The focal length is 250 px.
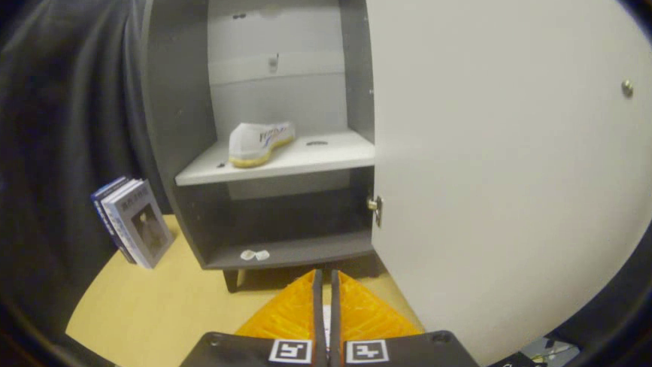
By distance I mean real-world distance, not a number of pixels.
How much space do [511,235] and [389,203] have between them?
0.724 feet

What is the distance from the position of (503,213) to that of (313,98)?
51.1 cm

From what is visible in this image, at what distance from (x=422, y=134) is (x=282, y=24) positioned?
18.74 inches

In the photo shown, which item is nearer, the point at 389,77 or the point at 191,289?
the point at 389,77

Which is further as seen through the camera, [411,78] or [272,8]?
[272,8]

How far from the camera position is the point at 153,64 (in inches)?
9.81

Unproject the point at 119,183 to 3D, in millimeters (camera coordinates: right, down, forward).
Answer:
(-560, 7, 496)

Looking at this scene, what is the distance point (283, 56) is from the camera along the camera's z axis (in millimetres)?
501

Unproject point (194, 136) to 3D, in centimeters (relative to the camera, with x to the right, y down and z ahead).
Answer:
(-25.6, -10.2, 42.3)

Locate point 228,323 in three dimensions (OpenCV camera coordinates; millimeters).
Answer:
(-197, 324, 390)

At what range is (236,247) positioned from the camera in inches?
17.79

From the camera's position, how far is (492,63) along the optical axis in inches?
5.02

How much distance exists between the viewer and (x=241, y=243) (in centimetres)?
46.3

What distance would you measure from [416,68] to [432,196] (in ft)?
0.530

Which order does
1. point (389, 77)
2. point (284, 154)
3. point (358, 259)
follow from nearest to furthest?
point (389, 77)
point (284, 154)
point (358, 259)

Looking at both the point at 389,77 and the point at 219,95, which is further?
the point at 219,95

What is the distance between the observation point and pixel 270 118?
0.566 m

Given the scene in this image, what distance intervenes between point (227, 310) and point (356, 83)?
60.1 centimetres

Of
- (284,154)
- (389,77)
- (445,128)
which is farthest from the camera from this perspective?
(284,154)

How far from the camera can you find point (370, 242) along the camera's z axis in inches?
17.80

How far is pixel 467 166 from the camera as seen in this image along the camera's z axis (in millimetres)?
187

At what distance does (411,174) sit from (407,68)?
0.481 ft

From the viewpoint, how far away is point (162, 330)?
339 mm
